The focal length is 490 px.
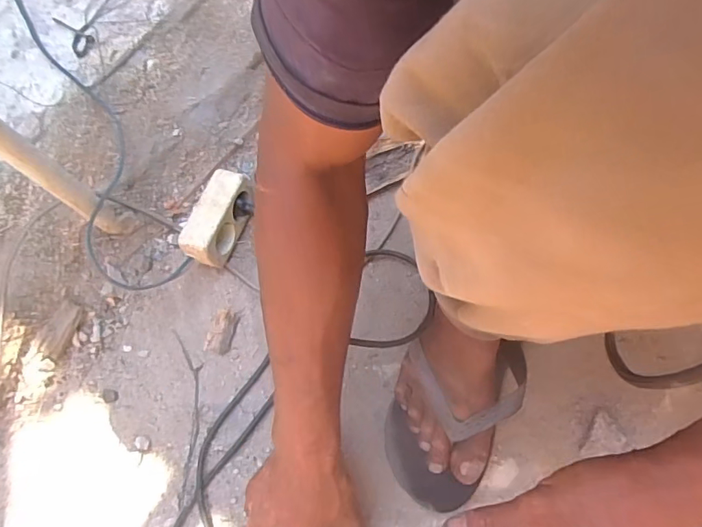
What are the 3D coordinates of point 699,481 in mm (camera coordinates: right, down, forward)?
(178, 112, 250)

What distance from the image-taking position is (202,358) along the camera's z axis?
1.798ft

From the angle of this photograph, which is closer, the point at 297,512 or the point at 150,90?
the point at 297,512

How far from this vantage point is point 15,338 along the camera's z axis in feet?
1.764

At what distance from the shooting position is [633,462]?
26.7 centimetres

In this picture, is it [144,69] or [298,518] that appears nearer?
[298,518]

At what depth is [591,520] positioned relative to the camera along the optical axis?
256mm

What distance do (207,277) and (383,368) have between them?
0.232m

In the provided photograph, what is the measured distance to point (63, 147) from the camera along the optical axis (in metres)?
0.564

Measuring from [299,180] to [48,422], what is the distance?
0.434 meters

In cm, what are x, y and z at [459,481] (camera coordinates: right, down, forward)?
(10.5, 21.2, 47.3)

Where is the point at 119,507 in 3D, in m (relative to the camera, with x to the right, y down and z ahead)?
(-0.237, 0.251, 0.501)

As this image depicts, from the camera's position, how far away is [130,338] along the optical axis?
1.820ft

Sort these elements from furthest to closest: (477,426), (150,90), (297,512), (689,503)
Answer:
(150,90) > (477,426) > (297,512) > (689,503)

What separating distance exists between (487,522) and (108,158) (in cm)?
54.0

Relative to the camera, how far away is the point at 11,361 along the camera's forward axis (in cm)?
53.5

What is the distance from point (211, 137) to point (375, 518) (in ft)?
1.546

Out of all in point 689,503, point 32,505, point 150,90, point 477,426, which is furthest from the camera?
point 150,90

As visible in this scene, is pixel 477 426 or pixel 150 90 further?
pixel 150 90

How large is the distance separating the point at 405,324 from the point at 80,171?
16.29 inches

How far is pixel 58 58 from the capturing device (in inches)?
23.37

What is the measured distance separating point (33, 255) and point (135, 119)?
0.196 metres

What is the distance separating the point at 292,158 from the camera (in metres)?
0.299
